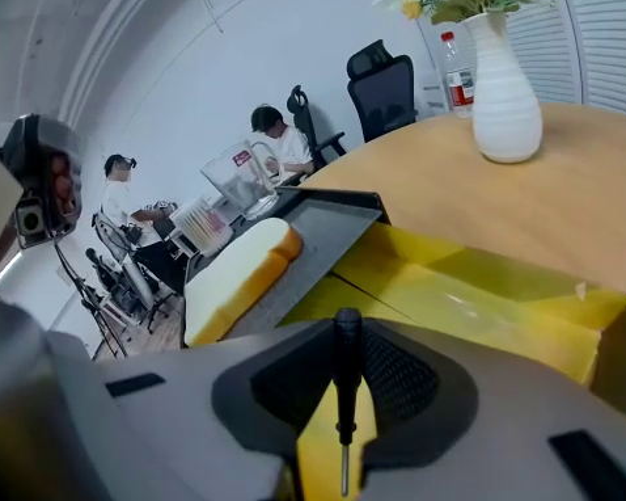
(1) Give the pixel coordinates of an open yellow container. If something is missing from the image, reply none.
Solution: (508, 299)
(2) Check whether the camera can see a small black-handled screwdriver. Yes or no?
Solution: yes
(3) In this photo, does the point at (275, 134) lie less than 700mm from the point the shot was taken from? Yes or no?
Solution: no
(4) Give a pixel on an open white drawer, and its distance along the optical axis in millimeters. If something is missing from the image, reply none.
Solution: none
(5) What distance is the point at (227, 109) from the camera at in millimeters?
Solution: 1531mm
